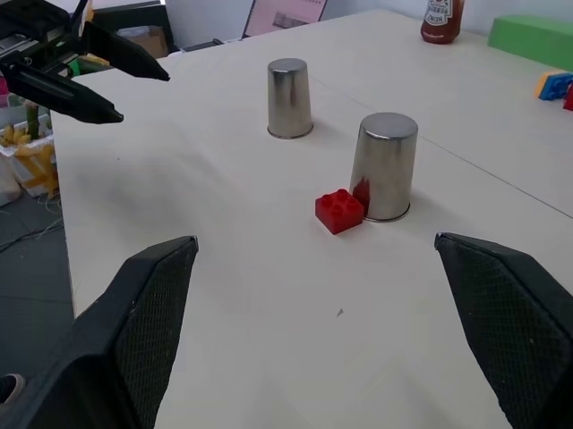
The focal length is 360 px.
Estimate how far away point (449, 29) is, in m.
0.62
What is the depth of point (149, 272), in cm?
7.2
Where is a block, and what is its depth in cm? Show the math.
Position in the image: (338, 210)
Edge pixels: (319, 219), (358, 202)
Size in the image = √((358 - 319)² + (219 - 202)²) = 43 px
Actual size ≈ 3.6 cm
Depth = focal length · actual size / size in the image = 360 · 3.6 / 43 = 30.1 cm
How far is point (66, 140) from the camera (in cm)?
45.8
